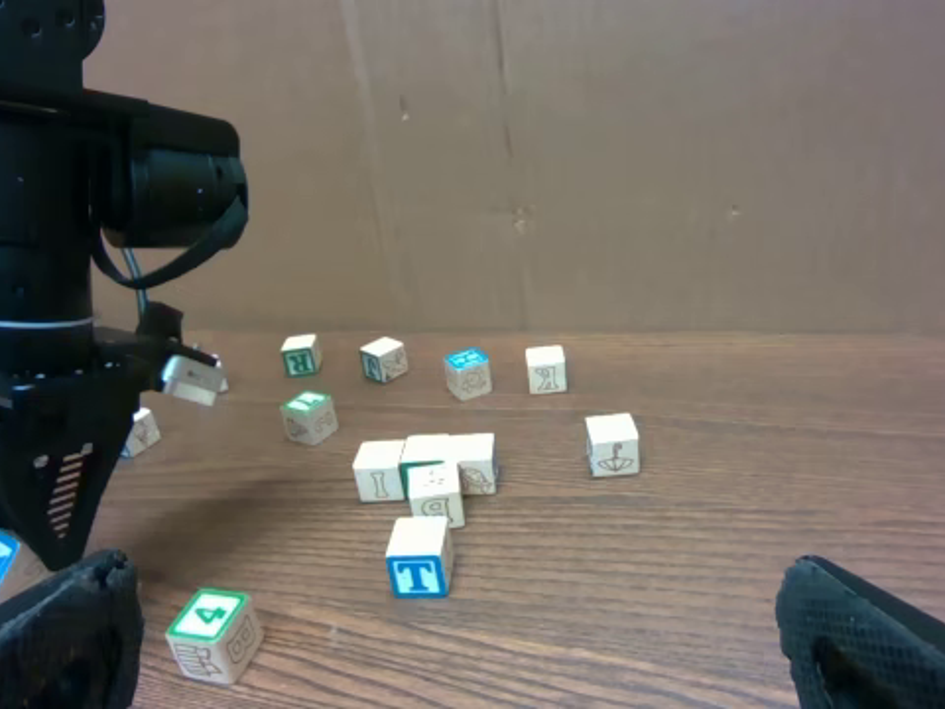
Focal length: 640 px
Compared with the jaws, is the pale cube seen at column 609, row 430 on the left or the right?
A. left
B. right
B
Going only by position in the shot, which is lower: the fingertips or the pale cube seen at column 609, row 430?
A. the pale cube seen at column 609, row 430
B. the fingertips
B
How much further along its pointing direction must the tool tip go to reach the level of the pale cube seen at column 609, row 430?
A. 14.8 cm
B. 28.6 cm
B
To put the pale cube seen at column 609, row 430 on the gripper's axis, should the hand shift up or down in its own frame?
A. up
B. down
B
